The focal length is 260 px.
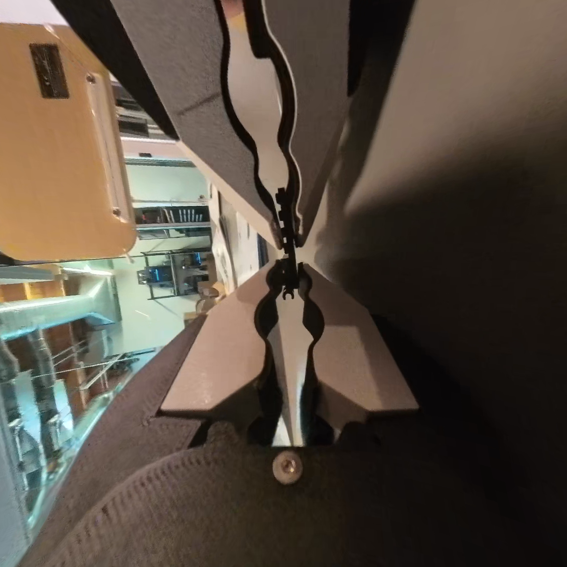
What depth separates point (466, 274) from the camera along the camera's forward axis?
7.0 cm

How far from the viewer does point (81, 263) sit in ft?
15.57

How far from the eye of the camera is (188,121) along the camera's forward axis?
8.6cm

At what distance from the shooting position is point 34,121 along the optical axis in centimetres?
42.7

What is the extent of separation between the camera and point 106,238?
471mm

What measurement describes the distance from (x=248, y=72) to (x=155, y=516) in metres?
0.29

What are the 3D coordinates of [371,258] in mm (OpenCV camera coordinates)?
(37, -10, 106)

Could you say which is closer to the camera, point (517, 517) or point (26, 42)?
point (517, 517)

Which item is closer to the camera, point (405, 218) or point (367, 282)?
point (405, 218)

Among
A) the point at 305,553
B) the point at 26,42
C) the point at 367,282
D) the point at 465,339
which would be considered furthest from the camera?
the point at 26,42

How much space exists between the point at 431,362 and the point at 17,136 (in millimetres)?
637

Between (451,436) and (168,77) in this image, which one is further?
(168,77)

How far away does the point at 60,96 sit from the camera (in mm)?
422

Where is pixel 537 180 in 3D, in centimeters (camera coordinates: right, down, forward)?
(5.5, -2.2, 5.4)

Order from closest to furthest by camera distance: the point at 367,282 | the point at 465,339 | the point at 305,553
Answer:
the point at 305,553 < the point at 465,339 < the point at 367,282

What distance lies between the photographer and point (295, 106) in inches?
3.45

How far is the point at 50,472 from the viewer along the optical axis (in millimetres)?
3313

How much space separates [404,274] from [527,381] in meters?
0.04

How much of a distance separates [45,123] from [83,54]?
0.392 ft

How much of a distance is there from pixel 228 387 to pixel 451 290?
0.229ft

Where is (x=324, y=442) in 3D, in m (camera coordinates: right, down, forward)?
(0.026, 0.100, 0.157)

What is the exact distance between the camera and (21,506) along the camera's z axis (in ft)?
7.59

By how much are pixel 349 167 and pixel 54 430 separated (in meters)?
4.93
